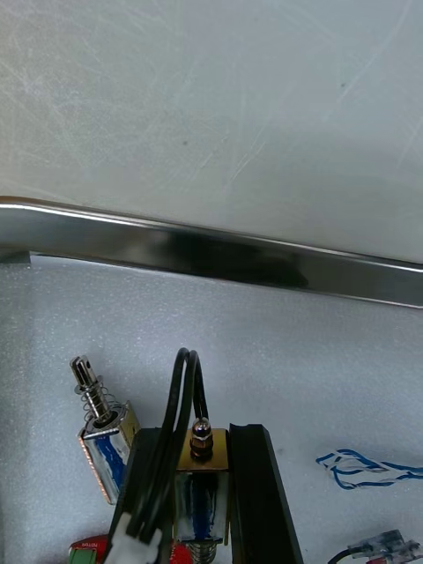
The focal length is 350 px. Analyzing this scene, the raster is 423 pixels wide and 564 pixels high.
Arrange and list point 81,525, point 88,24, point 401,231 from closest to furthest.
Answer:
point 88,24 → point 401,231 → point 81,525

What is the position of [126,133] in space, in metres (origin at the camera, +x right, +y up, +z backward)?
(-0.023, 0.042, -0.103)

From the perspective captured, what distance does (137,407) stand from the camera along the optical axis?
0.13 m

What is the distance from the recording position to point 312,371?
126 millimetres

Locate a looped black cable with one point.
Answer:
[175,405]

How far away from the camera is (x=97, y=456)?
0.372 ft

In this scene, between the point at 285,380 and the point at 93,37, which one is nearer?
the point at 93,37

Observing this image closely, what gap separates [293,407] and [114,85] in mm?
125

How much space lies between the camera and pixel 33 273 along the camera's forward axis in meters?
0.11

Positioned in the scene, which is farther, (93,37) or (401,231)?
(401,231)

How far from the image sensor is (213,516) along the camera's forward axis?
8.9 cm

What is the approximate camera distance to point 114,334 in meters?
0.12

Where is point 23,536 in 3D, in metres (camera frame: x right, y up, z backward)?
(-0.073, -0.107, -0.139)

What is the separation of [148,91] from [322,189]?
0.06 meters

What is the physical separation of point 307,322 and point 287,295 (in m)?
0.01

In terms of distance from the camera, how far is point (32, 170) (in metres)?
0.10

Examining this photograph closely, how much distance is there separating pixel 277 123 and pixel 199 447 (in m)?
0.10

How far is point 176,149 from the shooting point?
10.5cm
